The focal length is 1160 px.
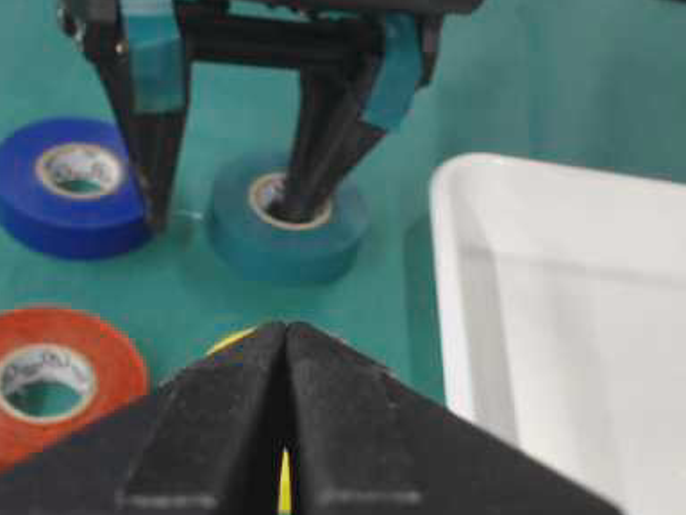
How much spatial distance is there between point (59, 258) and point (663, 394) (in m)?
0.26

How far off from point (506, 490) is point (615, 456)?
0.40 m

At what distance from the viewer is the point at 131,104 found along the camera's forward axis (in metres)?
0.39

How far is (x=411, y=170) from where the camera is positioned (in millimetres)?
578

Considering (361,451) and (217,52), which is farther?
(217,52)

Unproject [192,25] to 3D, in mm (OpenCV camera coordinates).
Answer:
(-50, -77, 391)

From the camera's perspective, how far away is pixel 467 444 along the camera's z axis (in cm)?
9.3

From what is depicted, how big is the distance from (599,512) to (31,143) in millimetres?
452

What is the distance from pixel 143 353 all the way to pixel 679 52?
41.6cm

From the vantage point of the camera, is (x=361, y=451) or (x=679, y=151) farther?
(x=679, y=151)

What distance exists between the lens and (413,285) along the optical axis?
1.700ft

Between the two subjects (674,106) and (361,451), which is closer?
(361,451)

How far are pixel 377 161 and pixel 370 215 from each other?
4.2 centimetres

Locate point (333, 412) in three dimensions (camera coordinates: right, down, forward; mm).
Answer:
(-1, 14, 102)

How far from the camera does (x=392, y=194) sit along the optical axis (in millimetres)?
562

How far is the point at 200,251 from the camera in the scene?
1.659 feet

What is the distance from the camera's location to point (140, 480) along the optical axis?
83 millimetres

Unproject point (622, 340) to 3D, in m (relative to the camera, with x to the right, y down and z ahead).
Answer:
(0.124, 0.037, 0.520)

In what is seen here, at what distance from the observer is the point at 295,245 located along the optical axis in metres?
0.49

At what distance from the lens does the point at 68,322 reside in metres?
0.43

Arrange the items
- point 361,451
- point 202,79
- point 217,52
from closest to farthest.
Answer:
1. point 361,451
2. point 217,52
3. point 202,79

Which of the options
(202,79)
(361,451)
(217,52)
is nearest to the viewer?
(361,451)

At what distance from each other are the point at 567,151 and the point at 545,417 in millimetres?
189
